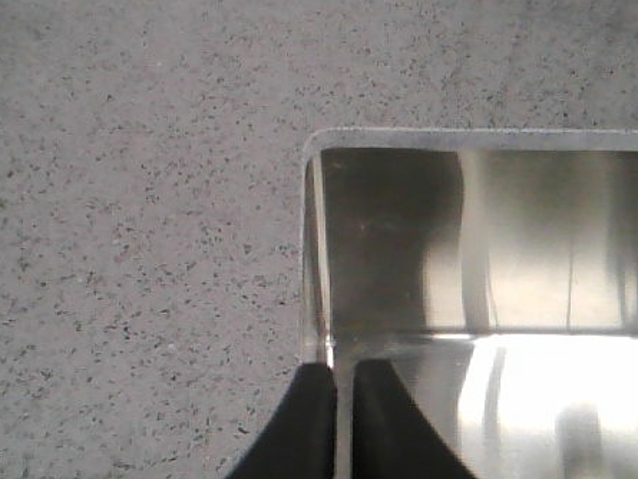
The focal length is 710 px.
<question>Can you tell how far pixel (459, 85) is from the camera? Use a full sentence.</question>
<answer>The distance from the camera to pixel (459, 85) comes out to 415 mm.</answer>
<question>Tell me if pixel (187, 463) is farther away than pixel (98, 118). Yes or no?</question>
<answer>No.</answer>
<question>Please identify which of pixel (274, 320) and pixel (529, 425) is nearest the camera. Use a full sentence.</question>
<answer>Out of pixel (274, 320) and pixel (529, 425), closest to the camera is pixel (274, 320).</answer>
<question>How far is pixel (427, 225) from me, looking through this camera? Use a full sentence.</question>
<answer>Pixel (427, 225) has a depth from the camera of 440 mm.</answer>
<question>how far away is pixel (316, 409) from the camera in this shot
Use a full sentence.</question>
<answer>The range from the camera to pixel (316, 409) is 97 mm.</answer>
